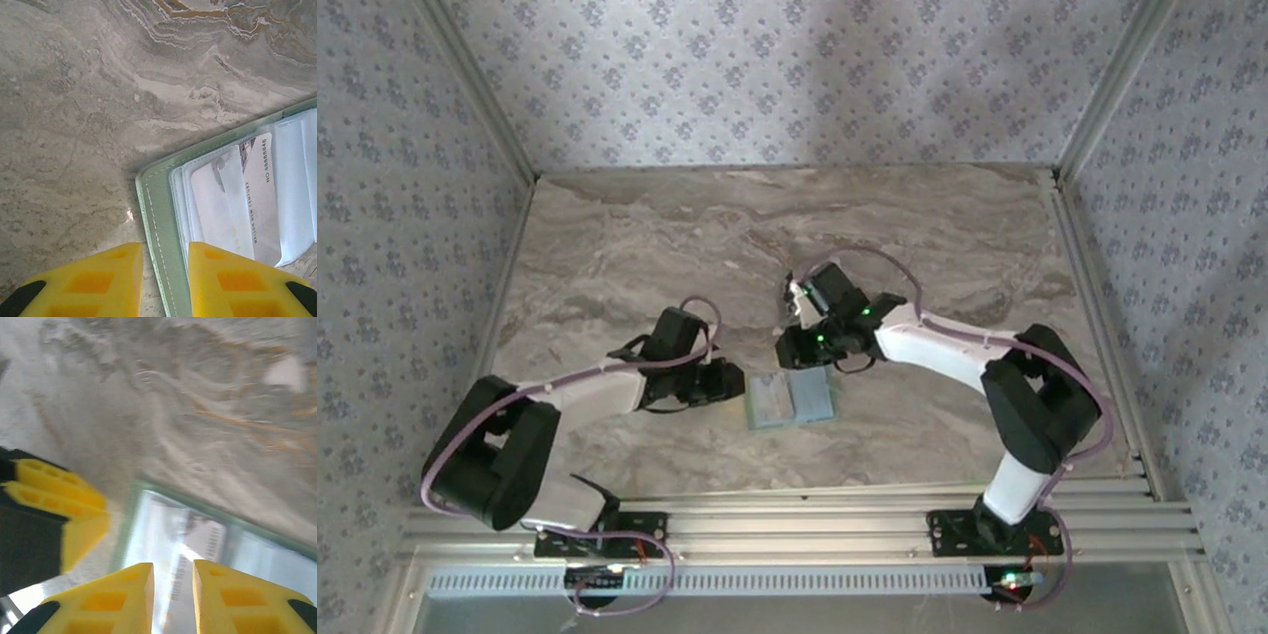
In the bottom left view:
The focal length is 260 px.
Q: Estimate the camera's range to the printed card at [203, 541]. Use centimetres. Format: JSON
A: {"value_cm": 16.4}
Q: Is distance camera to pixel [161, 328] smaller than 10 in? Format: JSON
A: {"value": true}
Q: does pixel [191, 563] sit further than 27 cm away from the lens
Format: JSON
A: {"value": false}
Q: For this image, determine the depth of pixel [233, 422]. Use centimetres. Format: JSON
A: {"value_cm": 15.0}
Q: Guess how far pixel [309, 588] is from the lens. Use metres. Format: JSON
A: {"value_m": 0.132}
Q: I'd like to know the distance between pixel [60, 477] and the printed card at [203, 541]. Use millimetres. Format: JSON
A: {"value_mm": 105}
